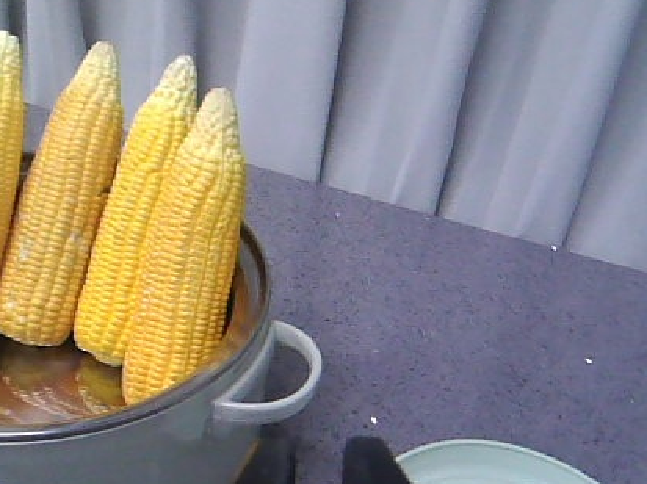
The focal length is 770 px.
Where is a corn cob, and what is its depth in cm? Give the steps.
Location: (68, 179)
Opposite edges: (24, 341), (104, 43)
Apparent size = √((104 − 24)² + (341 − 43)²) = 309 px
True size ≈ 17.8 cm
Depth = focal length × true size / apparent size = 770 × 17.8 / 309 = 44.4 cm
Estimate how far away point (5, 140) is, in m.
0.425
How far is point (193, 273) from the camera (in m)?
0.406
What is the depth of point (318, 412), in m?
0.536
